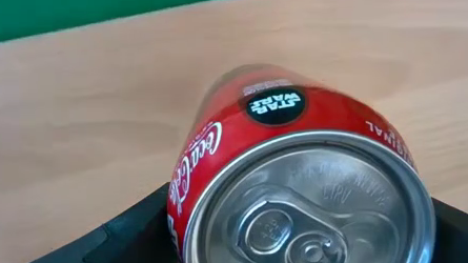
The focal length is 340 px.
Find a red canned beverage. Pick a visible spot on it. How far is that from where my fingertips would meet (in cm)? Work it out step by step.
Where the fingertips would meet: at (289, 198), depth: about 11.0 cm
Red canned beverage: at (302, 214), depth: about 7.6 cm
Forward = object depth - fingertip depth = 7.6 - 11.0 = -3.4 cm
Right of the fingertips: about 0.0 cm
Down from the fingertips: about -0.2 cm
Total distance = sqrt(forward^2 + right^2 + down^2) = sqrt((-3.4)^2 + 0.0^2 + (-0.2)^2) = 3.4 cm
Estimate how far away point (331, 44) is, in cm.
19.0
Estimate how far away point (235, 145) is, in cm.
7.3
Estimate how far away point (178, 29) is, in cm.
17.2
